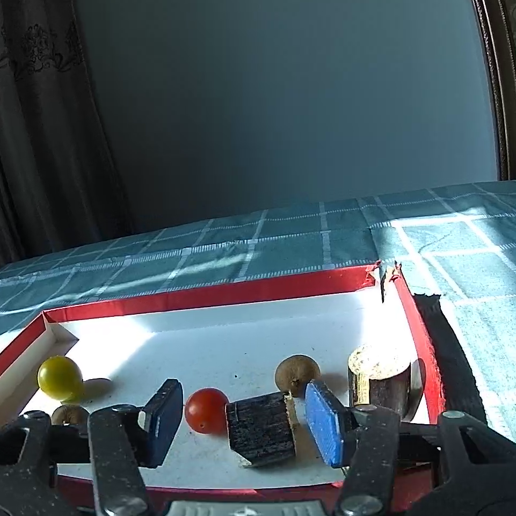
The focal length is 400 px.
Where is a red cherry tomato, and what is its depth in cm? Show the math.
Pixel: (206, 409)
Opposite edges: (204, 434), (207, 388)
Span in pixels = sqrt((207 - 204)^2 + (434 - 388)^2) = 46 px
Actual span: about 2.7 cm
Depth = focal length * actual span / span in pixels = 400 * 2.7 / 46 = 23.5 cm
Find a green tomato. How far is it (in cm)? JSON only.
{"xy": [60, 377], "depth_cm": 26.5}
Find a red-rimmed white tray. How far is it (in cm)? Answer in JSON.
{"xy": [205, 291], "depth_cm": 32.9}
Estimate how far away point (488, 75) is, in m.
0.70
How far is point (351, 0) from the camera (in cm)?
82.8
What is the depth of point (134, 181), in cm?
136.1
